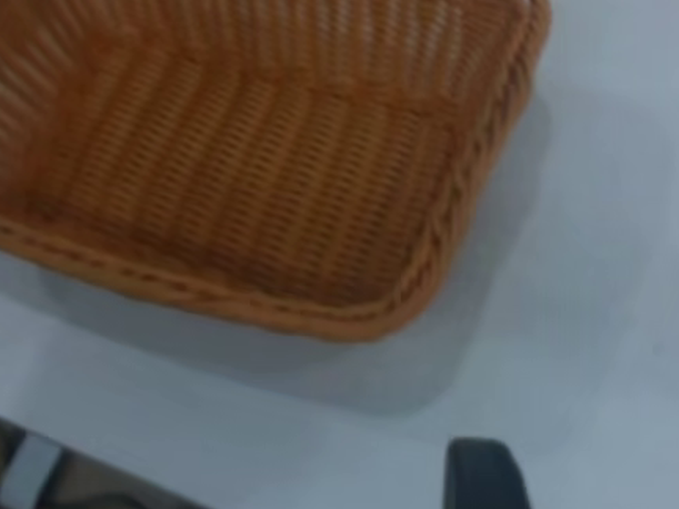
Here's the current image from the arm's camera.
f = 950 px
**Question:** Is the spot at pixel 367,437 nearer the camera than the basket at 223,120, or is it the reverse?
**Answer:** Looks like the spot at pixel 367,437.

**Question:** the depth at the spot at pixel 153,445?
**Answer:** Roughly 45.9 cm from the viewpoint.

**Question:** How far is the spot at pixel 635,494 from where the picture was taken?
**Answer:** I'd say 41.5 cm.

